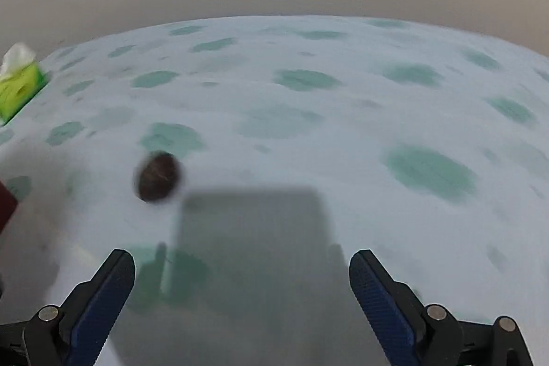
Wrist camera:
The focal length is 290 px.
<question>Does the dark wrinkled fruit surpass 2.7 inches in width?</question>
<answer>nope</answer>
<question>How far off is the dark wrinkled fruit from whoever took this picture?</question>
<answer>Approximately 7.1 inches.</answer>
